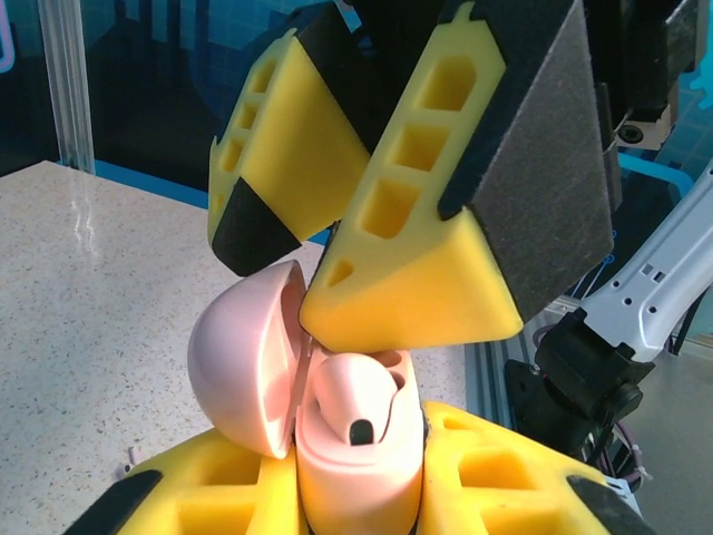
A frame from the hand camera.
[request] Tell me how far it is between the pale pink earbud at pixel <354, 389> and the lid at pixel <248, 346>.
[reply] 1.7 centimetres
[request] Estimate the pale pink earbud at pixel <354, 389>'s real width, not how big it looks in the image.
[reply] 1.2 centimetres
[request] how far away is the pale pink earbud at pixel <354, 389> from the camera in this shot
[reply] 6.5 centimetres
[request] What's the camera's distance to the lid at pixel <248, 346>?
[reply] 6.3 centimetres
